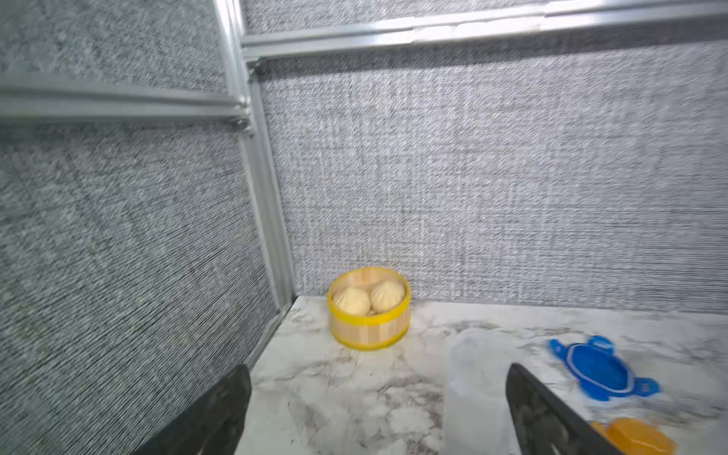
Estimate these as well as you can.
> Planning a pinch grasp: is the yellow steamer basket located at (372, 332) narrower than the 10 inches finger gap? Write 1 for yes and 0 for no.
1
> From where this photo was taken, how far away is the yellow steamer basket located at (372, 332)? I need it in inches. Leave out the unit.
16.4
